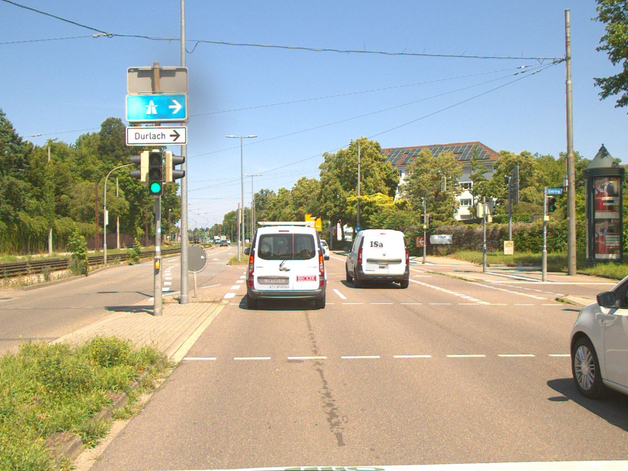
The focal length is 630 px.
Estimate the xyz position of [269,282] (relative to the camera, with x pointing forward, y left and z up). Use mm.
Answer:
(13176, 931, -936)

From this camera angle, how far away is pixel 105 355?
6.66 metres

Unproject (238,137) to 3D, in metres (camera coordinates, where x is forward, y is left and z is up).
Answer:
(46.44, 5.57, 6.87)

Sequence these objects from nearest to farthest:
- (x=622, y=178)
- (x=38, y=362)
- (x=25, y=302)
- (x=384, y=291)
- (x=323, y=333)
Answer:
(x=38, y=362)
(x=323, y=333)
(x=25, y=302)
(x=384, y=291)
(x=622, y=178)

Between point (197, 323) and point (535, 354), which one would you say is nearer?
point (535, 354)

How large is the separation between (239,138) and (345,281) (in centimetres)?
2626

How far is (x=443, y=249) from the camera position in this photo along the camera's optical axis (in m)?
50.0

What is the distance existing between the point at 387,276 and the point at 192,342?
10.3m

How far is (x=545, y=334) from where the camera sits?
33.9 feet

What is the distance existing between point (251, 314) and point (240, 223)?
26582mm

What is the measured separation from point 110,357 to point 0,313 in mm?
8298

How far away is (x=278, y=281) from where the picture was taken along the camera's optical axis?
13.2 meters

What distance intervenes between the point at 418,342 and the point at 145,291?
11.9 metres

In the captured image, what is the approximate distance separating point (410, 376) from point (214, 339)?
3.59 metres

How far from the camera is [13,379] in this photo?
571 centimetres

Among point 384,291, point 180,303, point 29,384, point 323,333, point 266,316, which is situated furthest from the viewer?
point 384,291

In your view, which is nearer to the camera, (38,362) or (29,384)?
(29,384)

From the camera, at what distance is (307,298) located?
13.2 m

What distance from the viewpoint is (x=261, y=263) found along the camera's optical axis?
13.2 m

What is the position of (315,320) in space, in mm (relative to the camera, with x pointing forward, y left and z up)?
(11873, -24, -1514)

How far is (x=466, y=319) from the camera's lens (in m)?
12.2

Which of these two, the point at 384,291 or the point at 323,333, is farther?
the point at 384,291

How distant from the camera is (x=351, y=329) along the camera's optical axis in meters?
10.8
